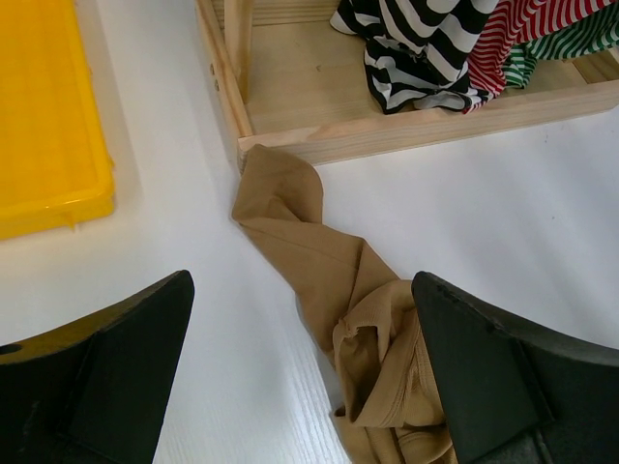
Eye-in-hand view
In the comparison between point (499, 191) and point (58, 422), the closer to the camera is point (58, 422).
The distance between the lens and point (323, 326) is 34.3 centimetres.
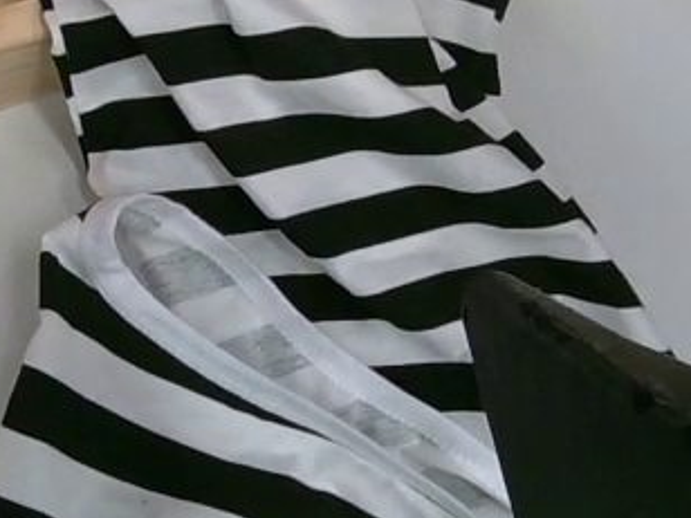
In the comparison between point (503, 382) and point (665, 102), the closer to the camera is point (503, 382).
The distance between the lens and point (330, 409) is 33.3 centimetres.
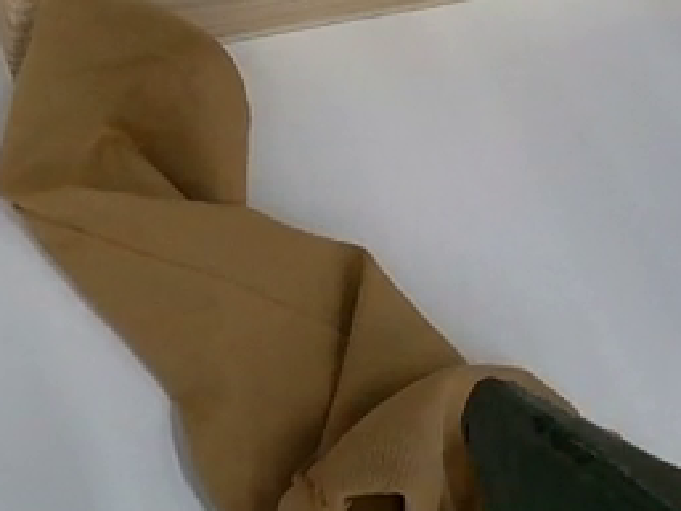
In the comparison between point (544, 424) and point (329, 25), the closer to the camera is point (544, 424).
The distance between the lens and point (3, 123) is 37.4 centimetres.
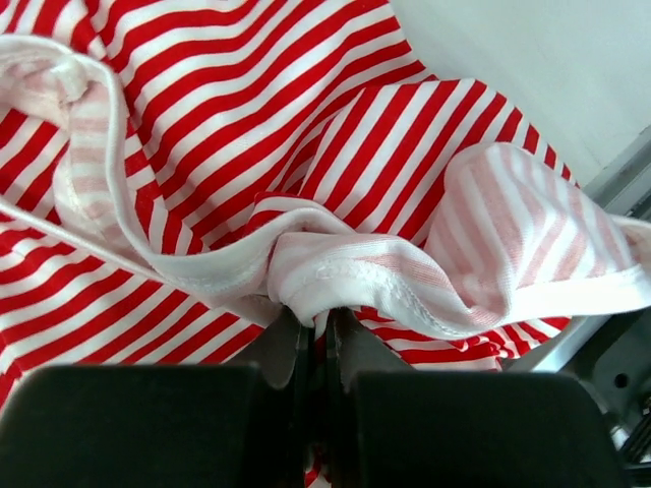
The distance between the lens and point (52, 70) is 12.0 centimetres.
